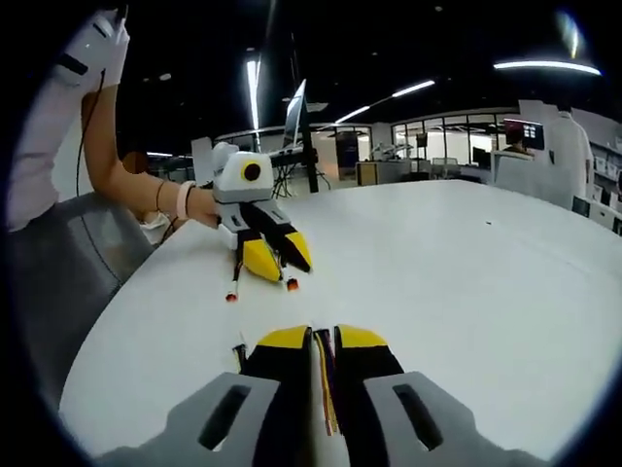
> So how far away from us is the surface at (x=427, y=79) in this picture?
about 2.82 m
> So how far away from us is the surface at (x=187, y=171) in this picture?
about 4.57 m
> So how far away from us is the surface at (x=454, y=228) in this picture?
about 0.27 m
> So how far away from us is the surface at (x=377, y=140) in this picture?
about 5.46 m
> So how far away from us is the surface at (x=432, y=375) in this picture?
about 0.08 m
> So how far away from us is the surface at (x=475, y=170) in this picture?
about 3.06 m
